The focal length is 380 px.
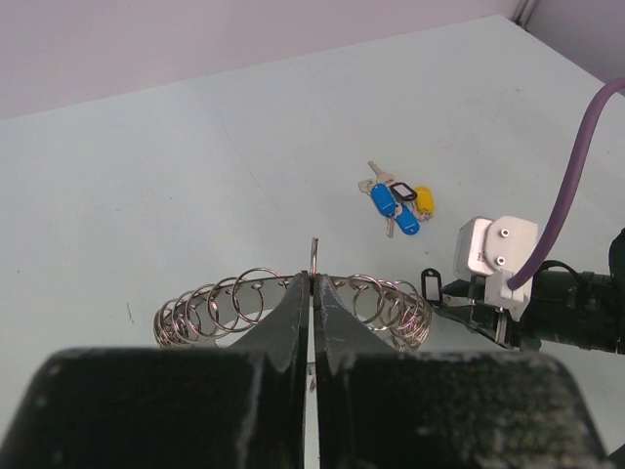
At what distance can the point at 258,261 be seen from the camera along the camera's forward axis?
0.435 metres

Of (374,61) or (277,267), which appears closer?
(277,267)

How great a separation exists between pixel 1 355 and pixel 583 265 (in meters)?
0.634

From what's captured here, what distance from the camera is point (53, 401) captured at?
1.26 inches

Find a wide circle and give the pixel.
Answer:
(395, 311)

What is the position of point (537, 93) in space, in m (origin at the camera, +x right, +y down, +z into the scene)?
(0.384, -0.250, 0.654)

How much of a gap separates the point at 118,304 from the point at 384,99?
0.489 m

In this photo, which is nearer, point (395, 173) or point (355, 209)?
point (355, 209)

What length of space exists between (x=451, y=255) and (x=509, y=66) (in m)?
0.461

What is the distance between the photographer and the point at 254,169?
51.6cm

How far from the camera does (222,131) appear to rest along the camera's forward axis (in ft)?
1.827

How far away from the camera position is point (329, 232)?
463 millimetres

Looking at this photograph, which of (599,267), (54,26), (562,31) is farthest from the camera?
(562,31)

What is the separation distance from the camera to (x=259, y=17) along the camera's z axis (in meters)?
0.600

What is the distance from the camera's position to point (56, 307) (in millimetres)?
391

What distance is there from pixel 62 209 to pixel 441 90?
595mm

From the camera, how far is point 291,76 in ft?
2.109

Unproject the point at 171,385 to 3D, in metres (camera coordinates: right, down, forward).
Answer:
(-0.013, 0.013, 0.033)
